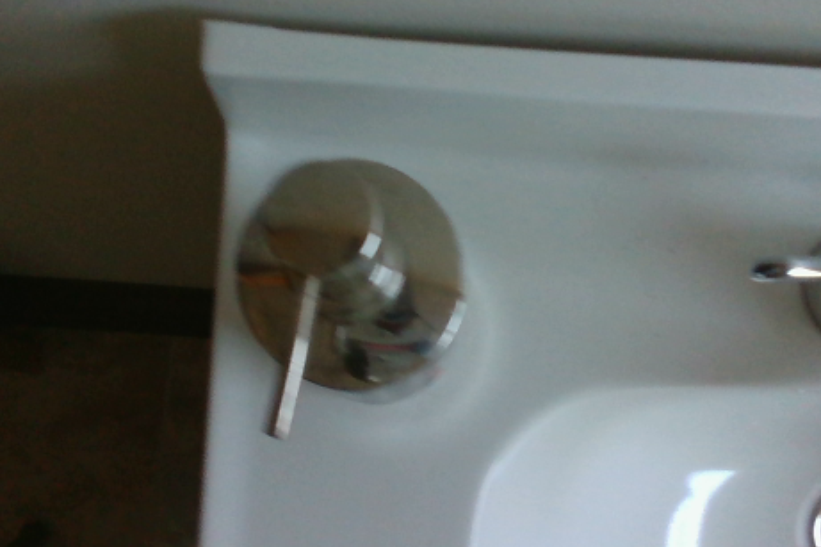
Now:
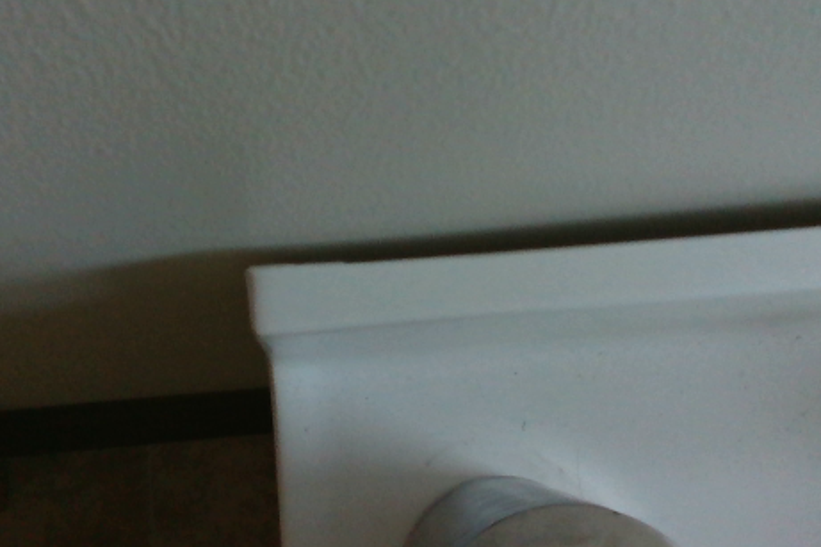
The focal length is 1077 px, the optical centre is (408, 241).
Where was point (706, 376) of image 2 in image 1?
[566, 196]
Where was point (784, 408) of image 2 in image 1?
[624, 230]
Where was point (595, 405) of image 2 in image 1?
[474, 203]
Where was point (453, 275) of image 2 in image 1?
[356, 51]
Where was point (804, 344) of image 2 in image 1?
[649, 183]
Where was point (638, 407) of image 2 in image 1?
[507, 210]
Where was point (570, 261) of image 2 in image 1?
[446, 54]
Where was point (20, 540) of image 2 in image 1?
[48, 403]
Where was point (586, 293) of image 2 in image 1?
[455, 80]
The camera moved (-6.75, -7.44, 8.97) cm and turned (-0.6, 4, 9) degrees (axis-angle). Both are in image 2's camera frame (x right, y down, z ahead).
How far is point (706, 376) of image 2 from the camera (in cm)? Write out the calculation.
Match in image 1: (566, 196)
Lens distortion: small
With the camera's turn undone = (566, 196) rotated by (0.6, -4, -9) degrees = (480, 167)
Disparity in x = 480 - 706 = -226 px
Pixels from centre = 480 - 408 = 72 px
Depth = (focal length * move right - pixels from centre * move ahead) / disparity = (1077 * (-6.75) - 72 * 8.97) / (-226) = (-7269.75 - 645.84) / (-226) = -7915.59 / (-226) = 35.0 cm
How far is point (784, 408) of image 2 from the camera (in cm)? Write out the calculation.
Match in image 1: (624, 230)
Lens distortion: small
With the camera's turn undone = (624, 230) rotated by (0.6, -4, -9) degrees = (542, 192)
Disparity in x = 542 - 784 = -242 px
Pixels from centre = 542 - 408 = 134 px
Depth = (focal length * move right - pixels from centre * move ahead) / disparity = (1077 * (-6.75) - 134 * 8.97) / (-242) = (-7269.75 - 1201.98) / (-242) = -8471.73 / (-242) = 35.0 cm
